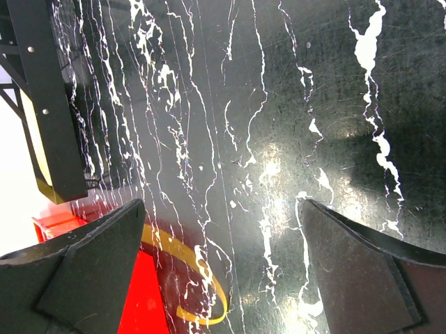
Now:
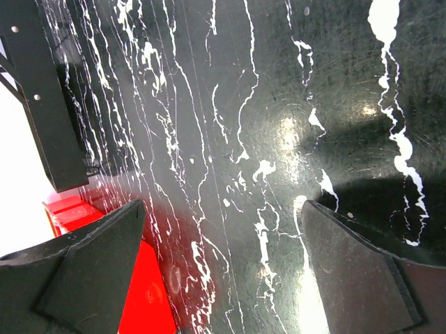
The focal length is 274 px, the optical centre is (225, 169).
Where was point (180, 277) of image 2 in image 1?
[180, 284]
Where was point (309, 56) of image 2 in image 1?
[310, 78]
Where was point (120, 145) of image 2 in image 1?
[126, 157]
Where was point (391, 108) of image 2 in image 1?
[373, 117]
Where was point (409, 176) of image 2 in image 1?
[388, 169]
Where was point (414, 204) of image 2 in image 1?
[392, 190]
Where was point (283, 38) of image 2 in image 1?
[289, 64]
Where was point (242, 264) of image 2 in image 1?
[246, 261]
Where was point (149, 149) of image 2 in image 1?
[157, 159]
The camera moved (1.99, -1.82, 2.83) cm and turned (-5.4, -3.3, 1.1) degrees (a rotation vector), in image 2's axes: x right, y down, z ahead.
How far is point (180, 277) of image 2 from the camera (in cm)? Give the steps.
Match in image 1: (180, 284)
Lens distortion: small
Without the rotation = (180, 284) rotated by (5.4, 3.3, -1.1) degrees = (199, 255)
Parallax in y = 255 - 277 = -22 px
Pixels from centre = 255 - 169 = 86 px
Depth = (focal length * move down - pixels from centre * move ahead) / parallax = (274 * (-1.82) - 86 * 2.83) / (-22) = (-498.68 - 243.38) / (-22) = -742.06 / (-22) = 33.7 cm
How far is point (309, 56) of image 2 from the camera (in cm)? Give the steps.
Match in image 1: (310, 78)
Lens distortion: small
Without the rotation = (310, 78) rotated by (5.4, 3.3, -1.1) degrees = (329, 44)
Parallax in x = 329 - 309 = 20 px
Pixels from centre = 329 - 225 = 104 px
Depth = (focal length * move right - pixels from centre * move ahead) / parallax = (274 * 1.99 - 104 * 2.83) / 20 = (545.26 - 294.32) / 20 = 250.94 / 20 = 12.5 cm
